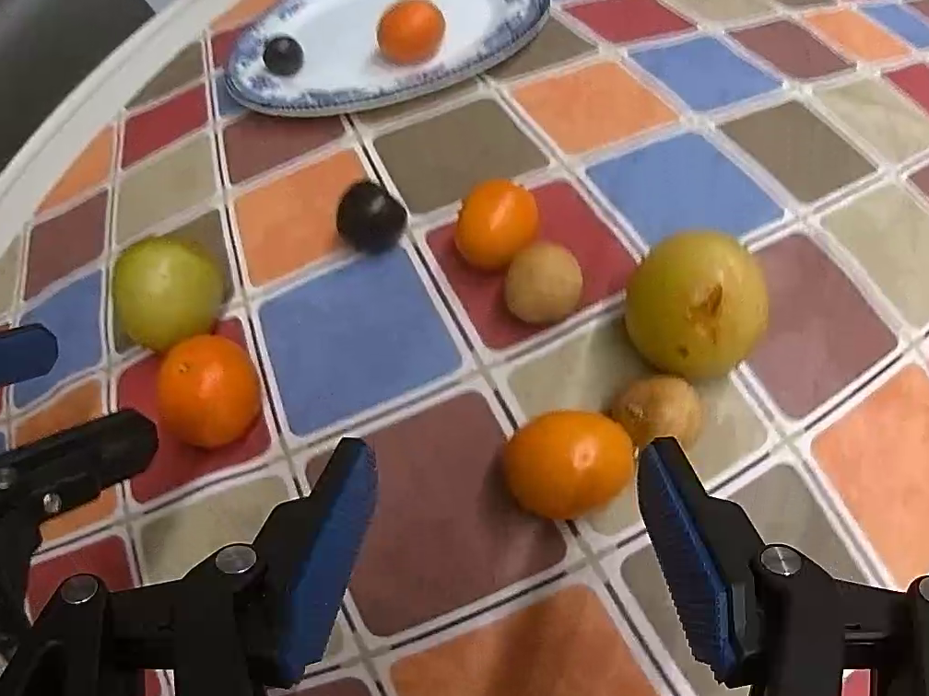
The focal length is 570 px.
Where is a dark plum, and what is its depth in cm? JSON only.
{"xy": [370, 216], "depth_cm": 21.4}
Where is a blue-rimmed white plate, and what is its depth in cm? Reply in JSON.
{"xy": [490, 51], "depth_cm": 28.7}
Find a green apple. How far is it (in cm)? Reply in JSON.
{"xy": [168, 292], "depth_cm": 18.1}
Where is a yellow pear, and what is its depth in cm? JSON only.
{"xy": [695, 304], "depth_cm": 15.5}
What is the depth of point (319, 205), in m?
0.249
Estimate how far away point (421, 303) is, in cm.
21.3
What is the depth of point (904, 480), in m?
0.155
